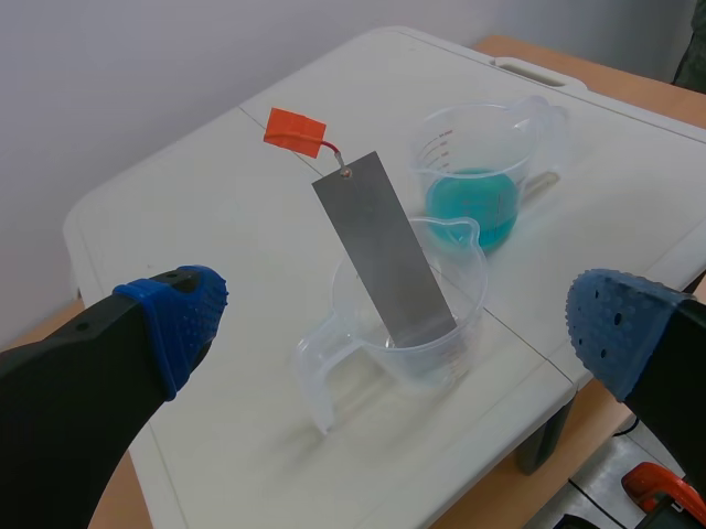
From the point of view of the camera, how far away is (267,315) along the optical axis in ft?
1.206

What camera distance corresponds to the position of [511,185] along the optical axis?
12.65 inches

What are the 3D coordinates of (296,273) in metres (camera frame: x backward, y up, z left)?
(-0.390, 0.000, 0.054)

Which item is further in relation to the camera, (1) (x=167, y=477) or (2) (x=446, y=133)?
(2) (x=446, y=133)

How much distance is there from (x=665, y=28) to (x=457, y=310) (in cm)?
154.2

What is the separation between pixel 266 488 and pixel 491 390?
15.9 centimetres

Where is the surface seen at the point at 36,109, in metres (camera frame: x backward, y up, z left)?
(-0.588, 0.225, 0.438)

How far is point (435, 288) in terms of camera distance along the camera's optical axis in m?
0.283

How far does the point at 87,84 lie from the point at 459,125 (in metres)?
0.544

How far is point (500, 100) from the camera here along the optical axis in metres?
0.478

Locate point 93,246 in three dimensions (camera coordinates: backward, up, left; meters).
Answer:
(-0.481, 0.031, 0.295)

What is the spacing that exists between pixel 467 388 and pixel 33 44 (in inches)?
26.22

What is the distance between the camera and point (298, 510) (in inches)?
10.36

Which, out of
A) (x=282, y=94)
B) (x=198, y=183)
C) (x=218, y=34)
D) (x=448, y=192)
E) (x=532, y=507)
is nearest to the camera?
(x=448, y=192)

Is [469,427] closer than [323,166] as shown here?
Yes

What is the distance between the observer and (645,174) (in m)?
0.365

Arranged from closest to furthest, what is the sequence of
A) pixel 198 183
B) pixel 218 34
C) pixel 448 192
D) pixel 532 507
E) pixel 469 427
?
pixel 469 427
pixel 448 192
pixel 532 507
pixel 198 183
pixel 218 34

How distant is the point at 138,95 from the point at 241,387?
537 mm

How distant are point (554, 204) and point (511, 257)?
0.227ft

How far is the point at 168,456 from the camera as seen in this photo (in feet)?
0.992

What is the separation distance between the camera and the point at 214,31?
66.1 centimetres

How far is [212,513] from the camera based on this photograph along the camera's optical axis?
0.891 ft

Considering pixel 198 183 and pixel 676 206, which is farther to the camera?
pixel 198 183
